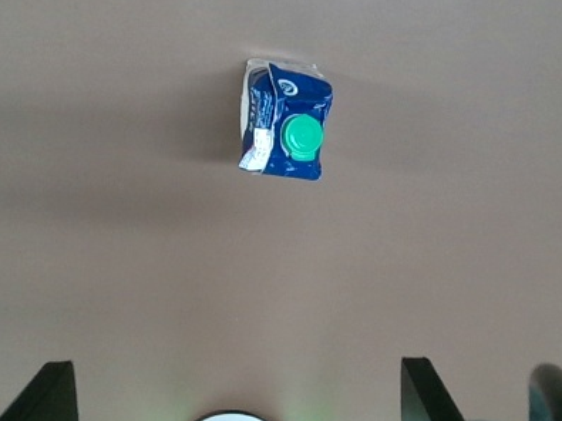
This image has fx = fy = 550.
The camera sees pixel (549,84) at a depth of 60.3 cm.
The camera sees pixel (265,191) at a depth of 63.0 cm.
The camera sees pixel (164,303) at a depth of 67.2 cm.
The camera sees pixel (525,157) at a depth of 63.0 cm.
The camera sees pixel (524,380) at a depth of 73.1 cm.
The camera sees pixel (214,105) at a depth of 59.5 cm.
